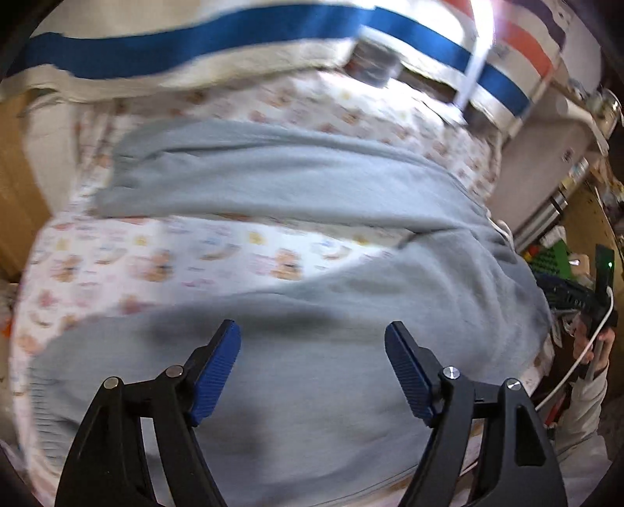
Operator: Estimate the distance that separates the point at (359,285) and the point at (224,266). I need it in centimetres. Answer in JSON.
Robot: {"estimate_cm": 13.8}
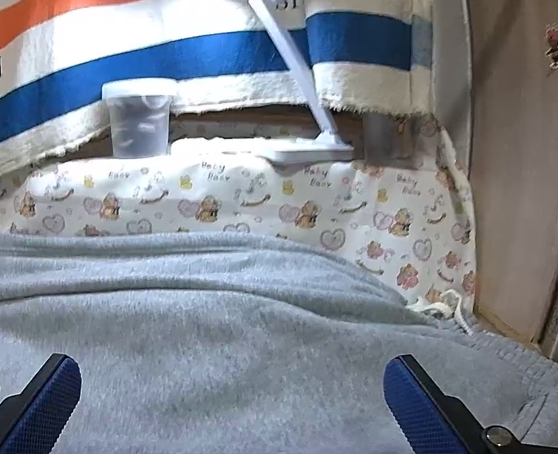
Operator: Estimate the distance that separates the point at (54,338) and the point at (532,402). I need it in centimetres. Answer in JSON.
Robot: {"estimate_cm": 37.5}
